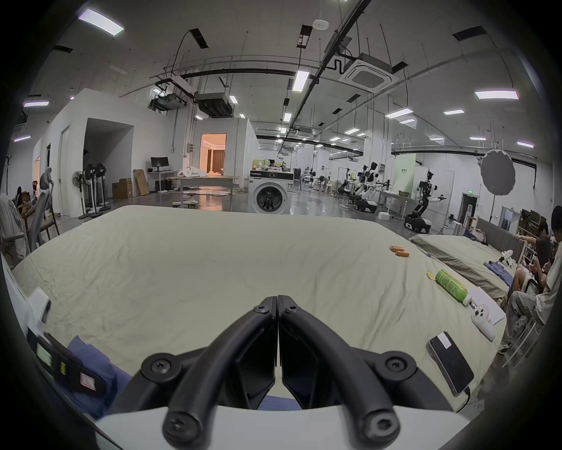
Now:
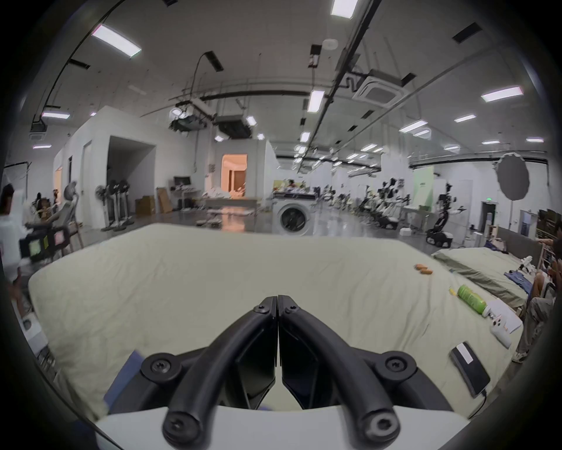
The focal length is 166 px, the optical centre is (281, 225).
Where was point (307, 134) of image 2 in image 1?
[290, 114]
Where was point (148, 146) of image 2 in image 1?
[126, 127]
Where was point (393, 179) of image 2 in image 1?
[374, 164]
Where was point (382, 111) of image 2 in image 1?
[369, 95]
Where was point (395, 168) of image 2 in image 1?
[377, 153]
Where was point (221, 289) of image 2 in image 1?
[182, 266]
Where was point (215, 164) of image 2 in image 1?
[193, 143]
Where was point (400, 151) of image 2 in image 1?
[384, 137]
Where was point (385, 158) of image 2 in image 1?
[368, 143]
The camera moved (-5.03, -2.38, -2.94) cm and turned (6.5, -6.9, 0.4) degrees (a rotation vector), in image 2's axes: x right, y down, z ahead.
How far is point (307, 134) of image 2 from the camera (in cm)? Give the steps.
In image 1: (290, 114)
Lens distortion: too large to triangulate
Depth ≈ 707.2 cm
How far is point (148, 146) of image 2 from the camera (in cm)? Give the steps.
In image 1: (126, 127)
Lens distortion: too large to triangulate
Depth ≈ 388.4 cm
